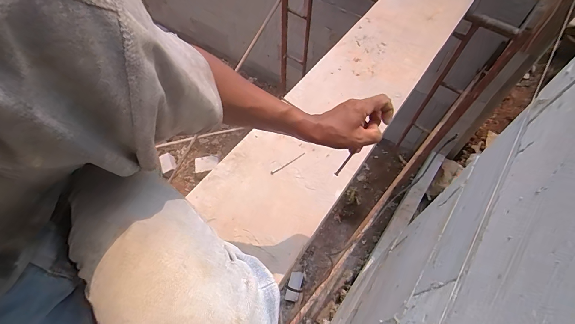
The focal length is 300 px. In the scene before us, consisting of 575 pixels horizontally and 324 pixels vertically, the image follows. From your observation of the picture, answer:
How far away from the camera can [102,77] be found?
0.580 feet

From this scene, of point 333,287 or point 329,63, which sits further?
point 333,287

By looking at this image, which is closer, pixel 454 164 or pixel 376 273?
pixel 376 273

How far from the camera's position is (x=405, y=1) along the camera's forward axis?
1146mm

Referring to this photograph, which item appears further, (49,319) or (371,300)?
(371,300)

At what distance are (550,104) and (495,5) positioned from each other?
55.81 inches

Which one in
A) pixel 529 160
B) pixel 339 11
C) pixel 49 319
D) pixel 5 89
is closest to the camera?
pixel 5 89

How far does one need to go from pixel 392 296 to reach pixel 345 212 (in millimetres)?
1194

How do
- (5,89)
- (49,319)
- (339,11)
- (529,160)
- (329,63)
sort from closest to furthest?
(5,89) < (49,319) < (529,160) < (329,63) < (339,11)

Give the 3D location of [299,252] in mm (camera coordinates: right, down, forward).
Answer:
(26, 196, 640)

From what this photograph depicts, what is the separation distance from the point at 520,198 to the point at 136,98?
1.418 feet

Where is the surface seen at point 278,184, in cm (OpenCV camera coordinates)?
(-2.3, 5.5, 73.1)

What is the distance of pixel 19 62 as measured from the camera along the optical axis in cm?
13.9

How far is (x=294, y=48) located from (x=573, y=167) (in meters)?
2.272

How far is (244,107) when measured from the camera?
0.415 metres

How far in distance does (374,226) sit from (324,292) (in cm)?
64.6

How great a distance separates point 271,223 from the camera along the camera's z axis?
67.5 cm

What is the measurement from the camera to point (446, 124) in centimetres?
156.8

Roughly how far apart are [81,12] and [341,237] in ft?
7.341

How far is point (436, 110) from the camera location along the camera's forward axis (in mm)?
2190

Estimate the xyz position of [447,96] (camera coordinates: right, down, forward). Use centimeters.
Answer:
(112.0, -45.4, 207.4)

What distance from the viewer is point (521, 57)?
5.048 ft

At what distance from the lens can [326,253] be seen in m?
2.161
